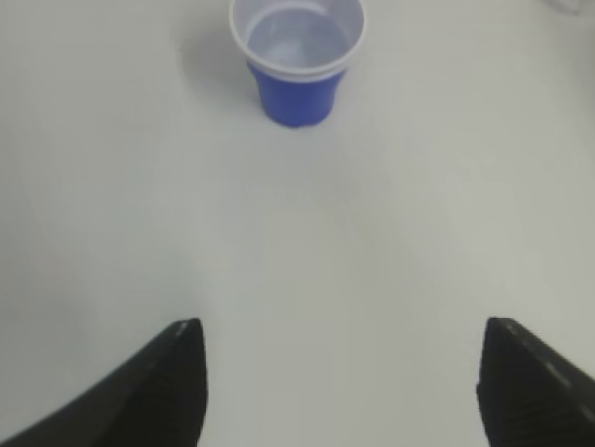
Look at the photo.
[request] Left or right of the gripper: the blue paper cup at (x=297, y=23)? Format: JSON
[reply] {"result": "left"}
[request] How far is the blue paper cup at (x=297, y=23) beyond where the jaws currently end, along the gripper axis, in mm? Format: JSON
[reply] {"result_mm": 253}
